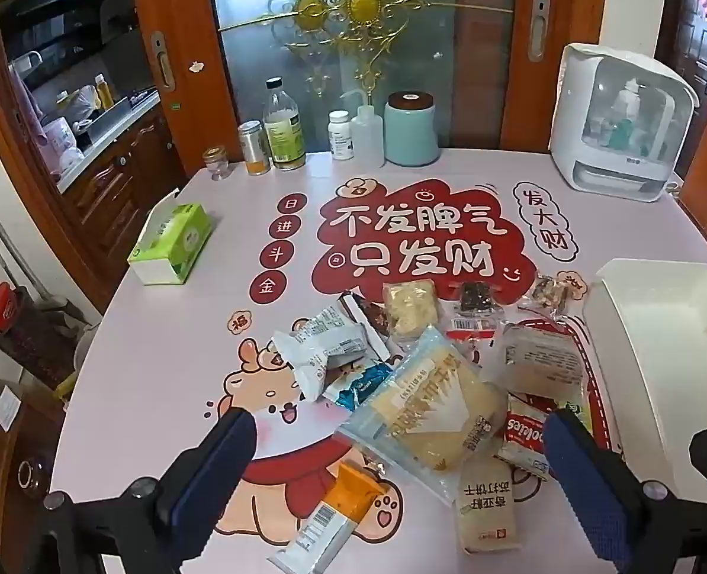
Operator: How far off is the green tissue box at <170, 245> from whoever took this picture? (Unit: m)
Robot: Approximately 0.490 meters.
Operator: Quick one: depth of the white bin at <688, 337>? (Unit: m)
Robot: Approximately 0.348 meters.
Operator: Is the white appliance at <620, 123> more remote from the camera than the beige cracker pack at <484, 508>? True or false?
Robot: True.
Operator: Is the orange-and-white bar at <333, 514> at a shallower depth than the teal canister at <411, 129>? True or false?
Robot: True.
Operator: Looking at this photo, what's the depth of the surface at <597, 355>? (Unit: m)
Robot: Approximately 0.363 meters.
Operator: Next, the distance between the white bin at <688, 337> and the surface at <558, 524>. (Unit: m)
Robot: Approximately 0.341 meters.
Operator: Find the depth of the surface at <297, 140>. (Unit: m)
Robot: Approximately 0.673 meters.
